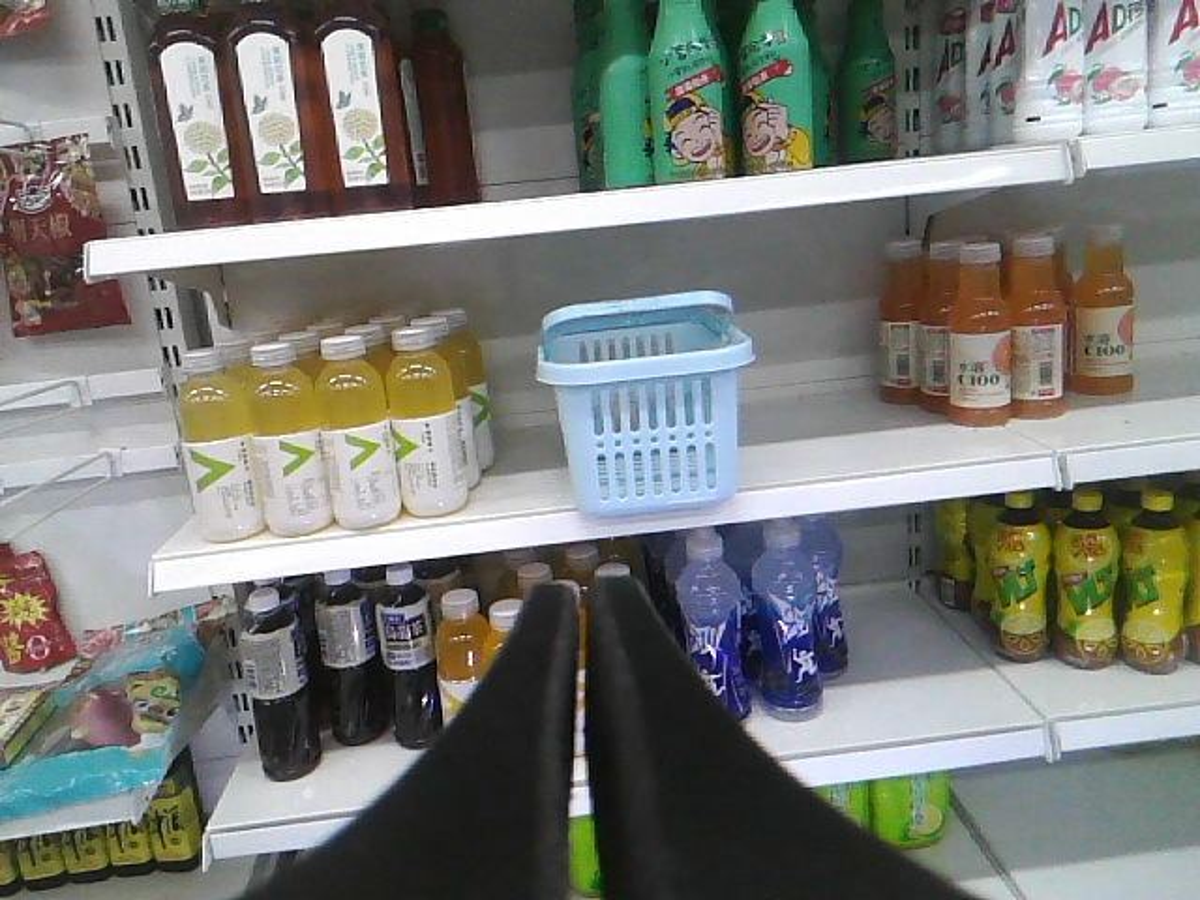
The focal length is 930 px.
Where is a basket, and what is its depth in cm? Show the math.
Location: (657, 441)
Edge pixels: (638, 299), (661, 510)
Apparent span = √((661 - 638)² + (510 - 299)²) = 212 px
True span ≈ 19.3 cm
Distance from the camera = focal length · true span / apparent span = 930 · 19.3 / 212 = 84.7 cm
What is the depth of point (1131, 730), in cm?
97.3
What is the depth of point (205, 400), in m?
0.865
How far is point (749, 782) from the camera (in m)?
0.073
